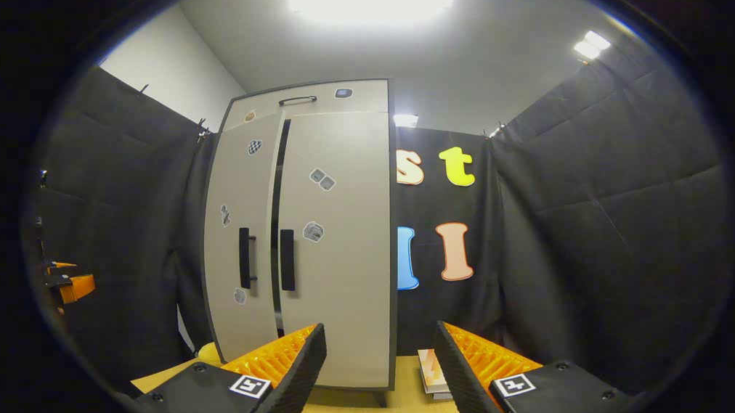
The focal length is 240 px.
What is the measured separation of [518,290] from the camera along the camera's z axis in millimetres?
824

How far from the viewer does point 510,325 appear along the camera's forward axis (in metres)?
0.799

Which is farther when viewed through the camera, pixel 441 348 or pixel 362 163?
pixel 362 163

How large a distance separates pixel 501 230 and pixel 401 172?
61.6 centimetres

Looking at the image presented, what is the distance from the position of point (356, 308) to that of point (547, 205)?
2.869 ft

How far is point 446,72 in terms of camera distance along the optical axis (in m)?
1.617

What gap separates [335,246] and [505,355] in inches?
15.75

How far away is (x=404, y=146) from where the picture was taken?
1.192 metres

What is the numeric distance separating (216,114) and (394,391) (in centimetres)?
282.5

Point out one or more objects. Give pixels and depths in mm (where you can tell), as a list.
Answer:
- narrow dark slit (275, 215)
- cabinet (335, 251): 454 mm

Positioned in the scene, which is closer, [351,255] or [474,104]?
[351,255]

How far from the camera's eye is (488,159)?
1.208m

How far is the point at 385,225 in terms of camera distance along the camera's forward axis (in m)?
0.483

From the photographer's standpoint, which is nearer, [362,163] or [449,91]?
[362,163]

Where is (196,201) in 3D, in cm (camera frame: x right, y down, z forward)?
(-94.3, -5.9, 101.7)

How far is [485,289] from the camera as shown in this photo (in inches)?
37.99

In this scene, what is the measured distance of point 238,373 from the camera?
0.207 ft

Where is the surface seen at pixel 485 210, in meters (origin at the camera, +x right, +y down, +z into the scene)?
(0.625, 0.011, 1.111)
